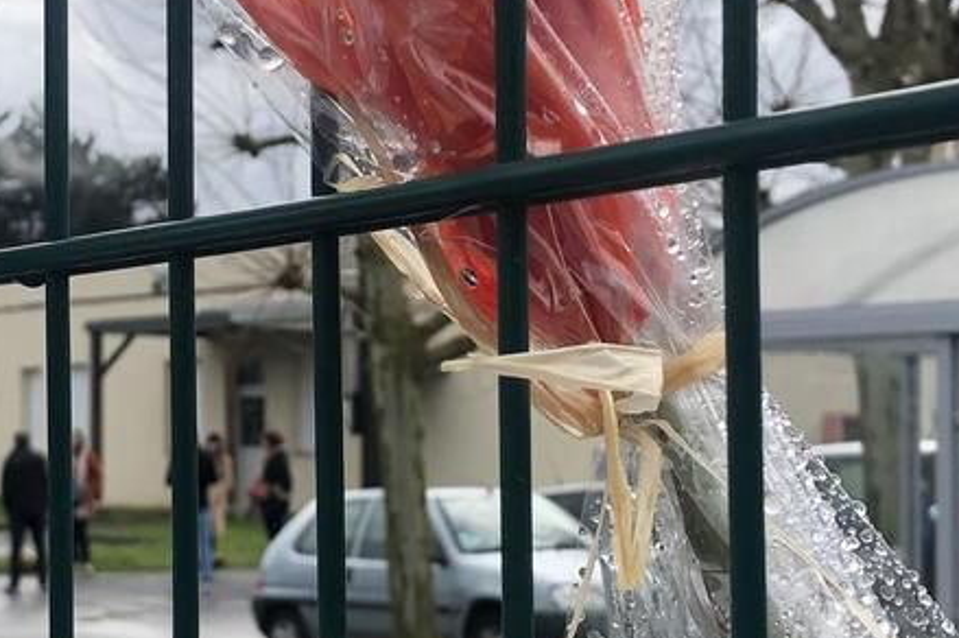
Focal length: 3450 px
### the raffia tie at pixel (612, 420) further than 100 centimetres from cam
no

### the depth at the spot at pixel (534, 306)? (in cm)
Estimated at 87.2 centimetres.

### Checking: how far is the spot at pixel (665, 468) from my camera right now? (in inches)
That's 32.4 inches.

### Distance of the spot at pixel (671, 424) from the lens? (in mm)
About 821 millimetres from the camera.

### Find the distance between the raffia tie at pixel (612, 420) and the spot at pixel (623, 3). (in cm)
Around 12.8 centimetres.

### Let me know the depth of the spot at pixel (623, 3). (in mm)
Estimated at 862 millimetres.

